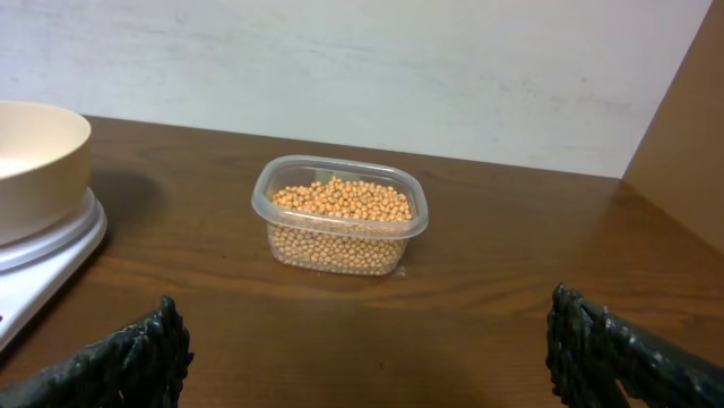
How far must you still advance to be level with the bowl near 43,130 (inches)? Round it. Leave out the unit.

10

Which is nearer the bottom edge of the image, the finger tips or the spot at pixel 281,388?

the spot at pixel 281,388

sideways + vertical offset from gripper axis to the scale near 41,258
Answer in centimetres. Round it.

left: 25 / down: 9

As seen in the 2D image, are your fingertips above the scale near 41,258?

no

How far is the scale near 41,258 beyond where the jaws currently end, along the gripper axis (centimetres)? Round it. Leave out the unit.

16

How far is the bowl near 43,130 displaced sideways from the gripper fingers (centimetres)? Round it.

left: 29

